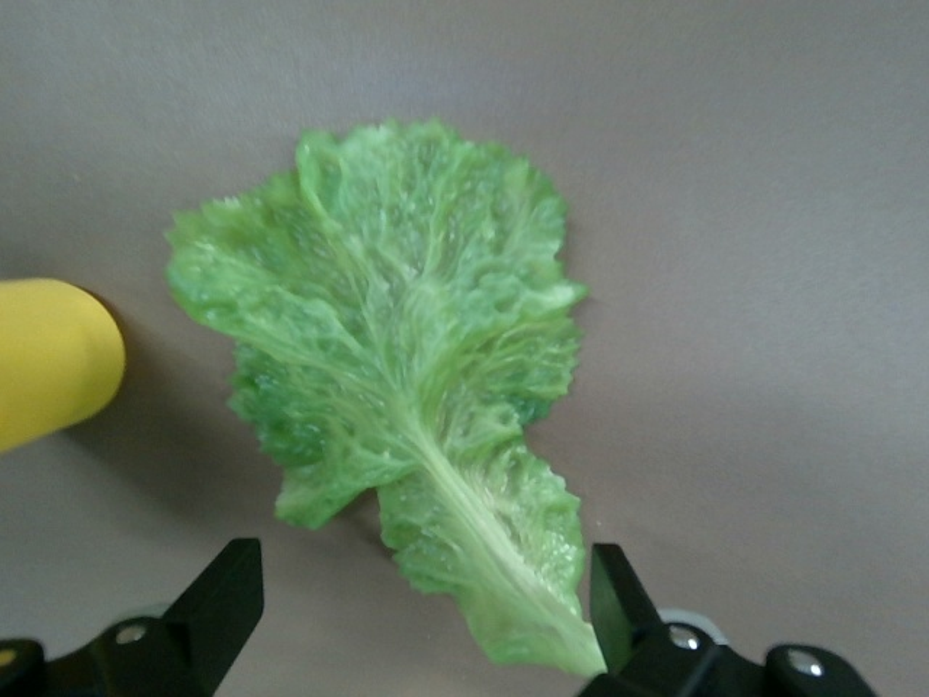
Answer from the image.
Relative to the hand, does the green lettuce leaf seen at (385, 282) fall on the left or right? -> left
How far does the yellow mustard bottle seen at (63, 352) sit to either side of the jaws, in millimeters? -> left 104 millimeters
